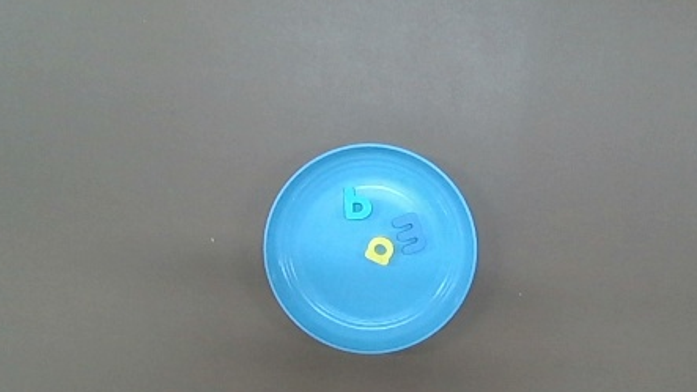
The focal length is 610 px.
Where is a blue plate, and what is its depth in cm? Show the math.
Position in the image: (331, 299)
Edge pixels: (263, 248), (477, 248)
Size in pixels = 477 - 263 = 214 px
Real size ≈ 19.8 cm
Distance from the camera = focal length × real size / size in pixels = 610 × 19.8 / 214 = 56.4 cm
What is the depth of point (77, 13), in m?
0.555
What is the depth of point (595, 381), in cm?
61.0
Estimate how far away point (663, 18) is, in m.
0.552
